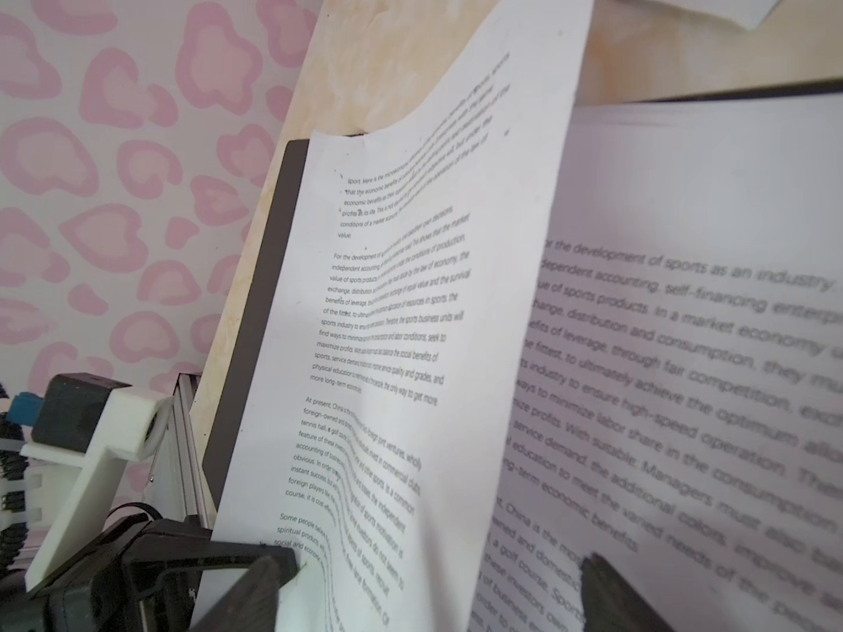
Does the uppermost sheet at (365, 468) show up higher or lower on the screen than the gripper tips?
In the photo, the uppermost sheet at (365, 468) appears higher than the gripper tips.
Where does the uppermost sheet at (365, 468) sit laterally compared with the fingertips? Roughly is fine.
Around 1 in left.
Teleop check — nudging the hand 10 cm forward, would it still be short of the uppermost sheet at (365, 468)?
no
